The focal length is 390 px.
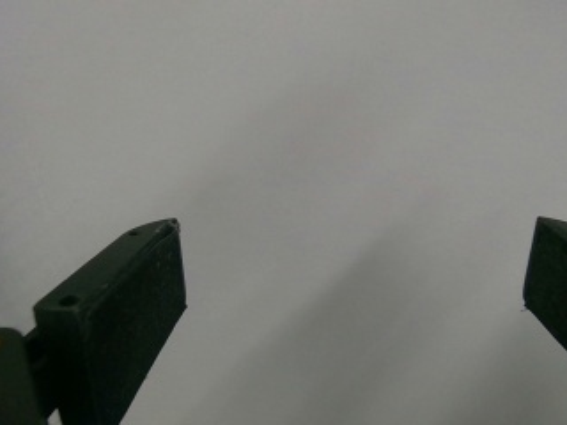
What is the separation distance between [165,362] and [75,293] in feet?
0.35

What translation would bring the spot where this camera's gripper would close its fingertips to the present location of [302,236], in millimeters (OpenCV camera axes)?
(-10, 3, 54)

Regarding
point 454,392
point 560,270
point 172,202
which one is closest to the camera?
point 560,270

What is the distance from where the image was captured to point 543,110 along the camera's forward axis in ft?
0.52

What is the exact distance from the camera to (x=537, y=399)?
0.12 meters

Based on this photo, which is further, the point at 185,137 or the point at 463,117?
the point at 185,137

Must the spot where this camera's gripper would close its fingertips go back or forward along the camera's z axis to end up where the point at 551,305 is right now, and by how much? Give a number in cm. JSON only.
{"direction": "back", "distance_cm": 3.0}

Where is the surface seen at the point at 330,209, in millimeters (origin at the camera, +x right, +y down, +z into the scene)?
(21, -1, 167)

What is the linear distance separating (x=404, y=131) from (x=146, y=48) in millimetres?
160

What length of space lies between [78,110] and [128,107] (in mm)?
33

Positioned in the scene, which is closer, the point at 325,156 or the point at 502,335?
the point at 502,335

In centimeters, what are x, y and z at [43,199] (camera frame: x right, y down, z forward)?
(-12.6, -0.7, 21.2)

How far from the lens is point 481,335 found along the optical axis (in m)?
0.13

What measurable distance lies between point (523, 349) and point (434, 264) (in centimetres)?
4.2

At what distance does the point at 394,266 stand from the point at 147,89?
0.17 m

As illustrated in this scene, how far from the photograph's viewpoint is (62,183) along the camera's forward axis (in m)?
0.21

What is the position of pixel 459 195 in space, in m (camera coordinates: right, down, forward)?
(0.073, -0.007, 0.154)

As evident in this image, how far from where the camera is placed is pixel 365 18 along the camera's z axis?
0.654ft

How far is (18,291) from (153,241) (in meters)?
0.15

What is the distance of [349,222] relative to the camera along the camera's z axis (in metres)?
0.16

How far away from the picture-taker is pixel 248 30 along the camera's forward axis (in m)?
0.22

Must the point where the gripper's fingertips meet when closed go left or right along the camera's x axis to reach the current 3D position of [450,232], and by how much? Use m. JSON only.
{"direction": "right", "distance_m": 0.049}

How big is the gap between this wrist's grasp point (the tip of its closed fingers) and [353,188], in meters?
0.06

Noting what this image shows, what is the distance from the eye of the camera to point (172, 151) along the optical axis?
0.20 metres

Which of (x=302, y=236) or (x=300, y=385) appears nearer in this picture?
(x=300, y=385)

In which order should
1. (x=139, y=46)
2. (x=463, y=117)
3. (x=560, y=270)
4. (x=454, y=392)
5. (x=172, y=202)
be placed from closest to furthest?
(x=560, y=270), (x=454, y=392), (x=463, y=117), (x=172, y=202), (x=139, y=46)

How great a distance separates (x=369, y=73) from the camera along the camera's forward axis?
0.613 feet
